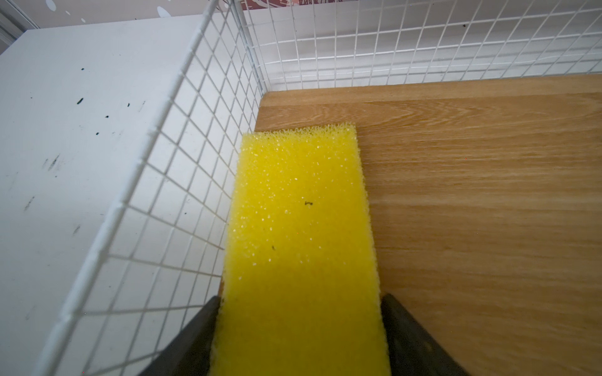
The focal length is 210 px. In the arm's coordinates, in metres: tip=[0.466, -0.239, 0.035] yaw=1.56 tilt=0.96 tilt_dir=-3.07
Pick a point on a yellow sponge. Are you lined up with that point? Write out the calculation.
Yellow sponge: pixel (300, 228)
Where the gripper would land, going straight down: (297, 305)
Error right in the picture ≈ 0.003 m
Error up in the picture ≈ 0.028 m
Picture right, in the arm's axes = (cos(yaw), sin(yaw)) = (cos(1.56), sin(1.56)) = (0.011, 1.000)
Picture up, in the arm's axes = (-sin(yaw), cos(yaw)) = (-1.000, 0.011)
Move = error right · picture right + error up · picture up = 0.003 · (0.011, 1.000) + 0.028 · (-1.000, 0.011) = (-0.028, 0.003) m
Goal = tip + move = (0.466, -0.239) + (-0.028, 0.003) = (0.438, -0.236) m
Distance to move = √((-0.028)² + 0.003²) = 0.028 m
Lined up (within 0.02 m)? 0.028 ≥ 0.02, so no
